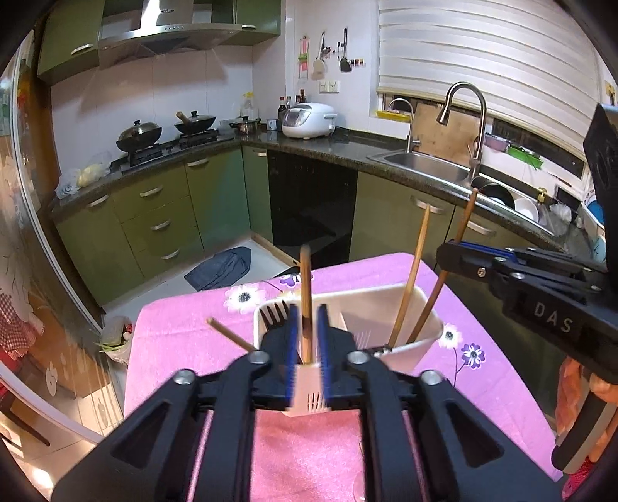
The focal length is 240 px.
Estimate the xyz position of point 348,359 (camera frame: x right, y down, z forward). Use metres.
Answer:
(0.015, 0.038, 0.079)

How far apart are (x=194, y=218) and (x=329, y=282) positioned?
126.6 centimetres

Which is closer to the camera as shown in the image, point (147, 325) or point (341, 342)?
point (341, 342)

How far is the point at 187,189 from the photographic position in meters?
1.269

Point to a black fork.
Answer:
[279, 320]

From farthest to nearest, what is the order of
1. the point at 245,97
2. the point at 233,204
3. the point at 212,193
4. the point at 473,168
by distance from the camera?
the point at 245,97 > the point at 233,204 > the point at 212,193 > the point at 473,168

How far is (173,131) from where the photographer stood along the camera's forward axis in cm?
144.7

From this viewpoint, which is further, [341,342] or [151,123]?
[151,123]

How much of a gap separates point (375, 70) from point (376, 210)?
99.0 cm

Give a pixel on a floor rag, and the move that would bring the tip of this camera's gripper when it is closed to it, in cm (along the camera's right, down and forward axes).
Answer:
(220, 267), offset (-59.7, 5.7, 144.8)

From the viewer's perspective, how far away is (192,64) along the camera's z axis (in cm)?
125.6

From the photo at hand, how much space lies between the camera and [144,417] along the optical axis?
0.045m

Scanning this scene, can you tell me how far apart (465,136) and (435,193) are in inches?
22.73

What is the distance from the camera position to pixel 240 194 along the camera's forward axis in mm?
1580

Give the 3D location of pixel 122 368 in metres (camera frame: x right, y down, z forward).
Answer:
(-0.975, 0.606, 0.865)

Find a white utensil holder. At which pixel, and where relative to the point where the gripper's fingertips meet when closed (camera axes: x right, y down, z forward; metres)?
[359, 309], offset (0.048, 0.015, 0.075)

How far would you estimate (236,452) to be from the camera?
4.1 centimetres

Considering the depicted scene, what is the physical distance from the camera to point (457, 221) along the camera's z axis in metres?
0.669

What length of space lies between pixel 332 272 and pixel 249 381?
1.286 ft

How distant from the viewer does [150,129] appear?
3.458ft

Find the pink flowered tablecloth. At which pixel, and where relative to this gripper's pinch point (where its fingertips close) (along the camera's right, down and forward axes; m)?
(185, 332), offset (-0.194, 0.092, 0.203)
